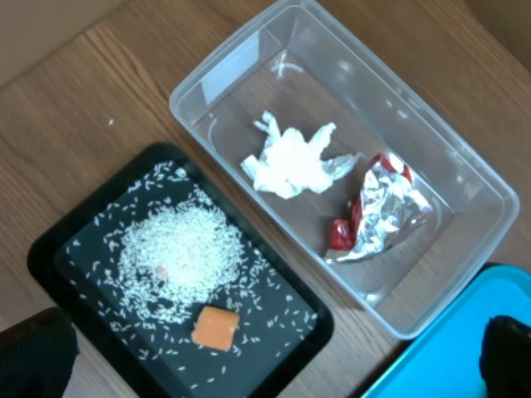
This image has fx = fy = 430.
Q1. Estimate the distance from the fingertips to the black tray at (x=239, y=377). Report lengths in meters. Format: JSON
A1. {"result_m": 0.393}

